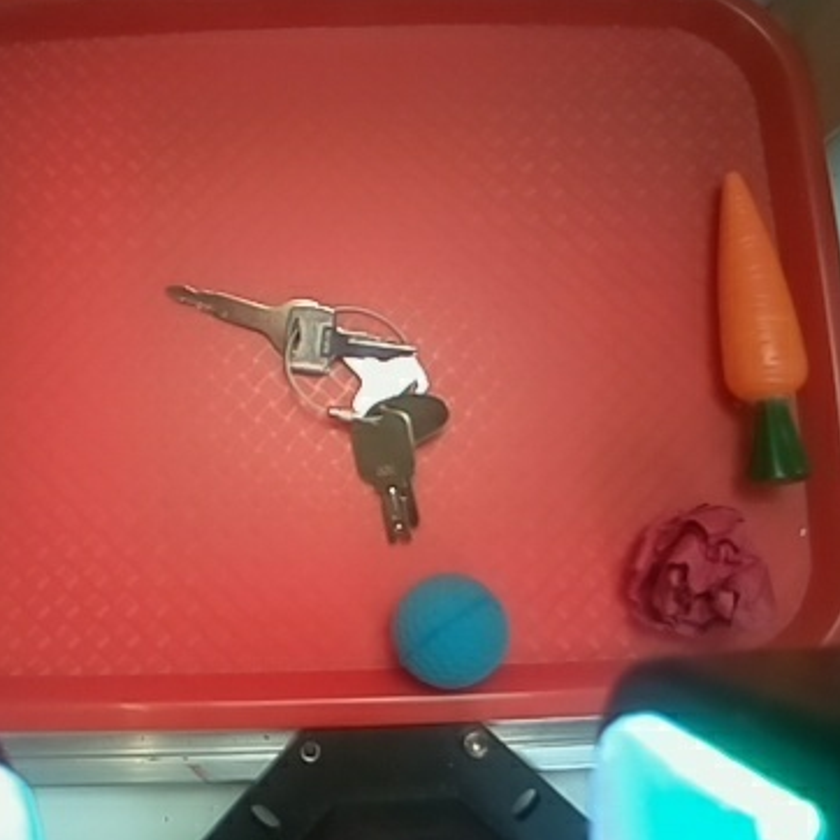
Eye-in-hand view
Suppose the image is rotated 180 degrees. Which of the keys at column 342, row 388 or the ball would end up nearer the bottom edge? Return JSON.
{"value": "the keys"}
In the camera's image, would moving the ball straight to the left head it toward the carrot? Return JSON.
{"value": "no"}
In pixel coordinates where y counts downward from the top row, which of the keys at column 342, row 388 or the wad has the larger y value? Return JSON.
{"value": "the wad"}
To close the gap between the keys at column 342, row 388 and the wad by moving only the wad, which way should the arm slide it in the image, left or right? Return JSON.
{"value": "left"}
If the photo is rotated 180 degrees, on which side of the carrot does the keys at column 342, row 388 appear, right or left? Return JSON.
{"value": "right"}
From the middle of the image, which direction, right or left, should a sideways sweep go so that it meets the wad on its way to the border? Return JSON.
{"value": "right"}
